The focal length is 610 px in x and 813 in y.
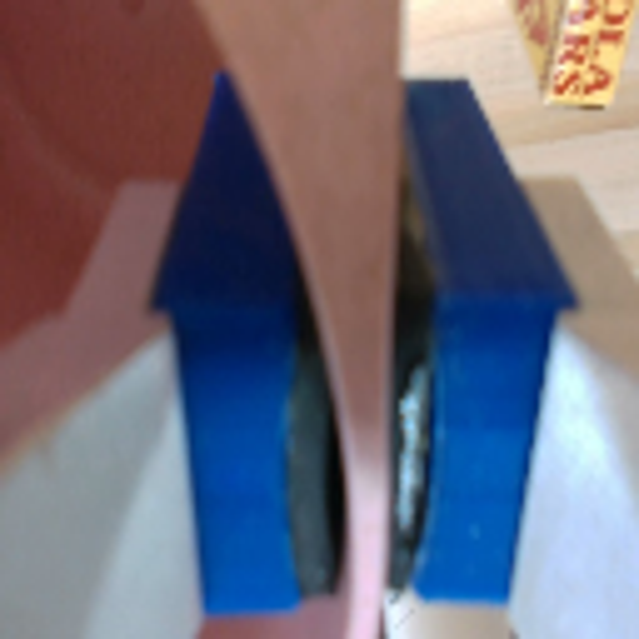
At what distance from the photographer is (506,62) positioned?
42.6 cm

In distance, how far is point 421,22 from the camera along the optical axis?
1.345 ft
